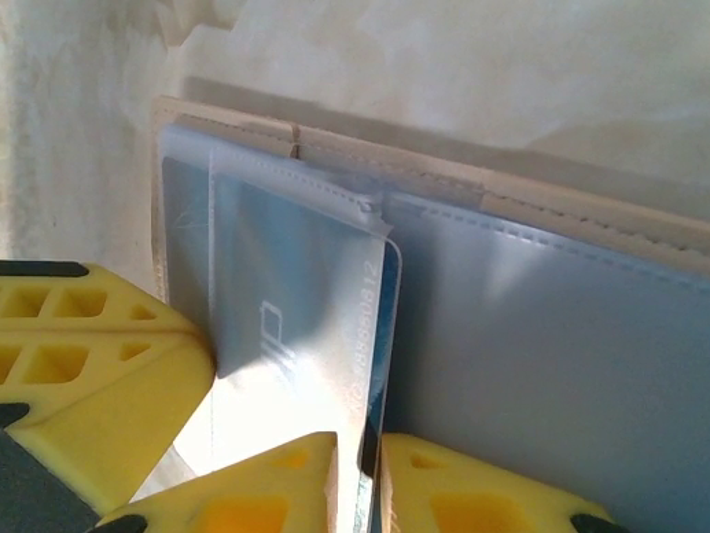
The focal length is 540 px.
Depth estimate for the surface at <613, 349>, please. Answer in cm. 6.8 centimetres
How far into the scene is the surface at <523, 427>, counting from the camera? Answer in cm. 7.9 centimetres
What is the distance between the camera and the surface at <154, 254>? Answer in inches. 6.8 inches
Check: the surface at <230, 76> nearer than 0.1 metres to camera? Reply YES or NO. NO
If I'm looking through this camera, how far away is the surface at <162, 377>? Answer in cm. 11.7 centimetres
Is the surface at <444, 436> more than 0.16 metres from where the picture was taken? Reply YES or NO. NO
